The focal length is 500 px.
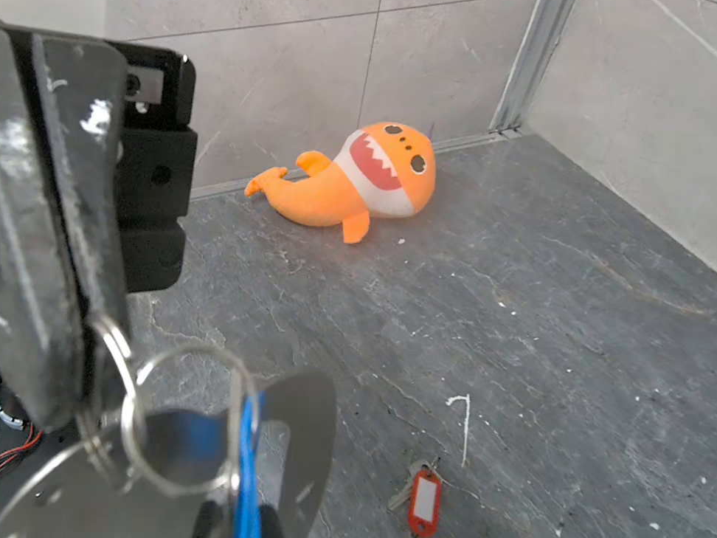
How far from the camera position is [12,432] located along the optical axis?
379 mm

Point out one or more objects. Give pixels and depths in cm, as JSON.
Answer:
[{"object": "blue-tagged key", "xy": [245, 491], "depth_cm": 8.7}, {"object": "red-tagged key", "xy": [423, 493], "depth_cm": 43.6}, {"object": "counter", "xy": [638, 414], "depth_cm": 53.6}]

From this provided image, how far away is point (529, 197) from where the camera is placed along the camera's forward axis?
747 mm

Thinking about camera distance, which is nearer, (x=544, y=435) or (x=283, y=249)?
(x=544, y=435)

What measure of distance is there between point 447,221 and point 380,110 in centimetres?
22.3

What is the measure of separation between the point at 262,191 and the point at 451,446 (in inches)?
14.86

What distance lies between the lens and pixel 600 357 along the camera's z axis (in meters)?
0.574

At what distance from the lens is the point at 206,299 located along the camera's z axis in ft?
1.733

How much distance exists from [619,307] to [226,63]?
53.6cm

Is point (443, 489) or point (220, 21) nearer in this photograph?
point (443, 489)

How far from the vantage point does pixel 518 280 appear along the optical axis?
631mm

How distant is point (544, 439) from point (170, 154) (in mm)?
452

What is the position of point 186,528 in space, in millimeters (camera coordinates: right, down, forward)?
(-32, 45, 89)

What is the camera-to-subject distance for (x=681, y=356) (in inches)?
23.36

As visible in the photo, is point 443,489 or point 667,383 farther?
point 667,383

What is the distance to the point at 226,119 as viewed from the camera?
0.678 m

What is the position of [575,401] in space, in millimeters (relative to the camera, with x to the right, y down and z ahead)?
(192, 114, 530)

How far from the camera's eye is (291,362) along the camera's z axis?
0.496 m
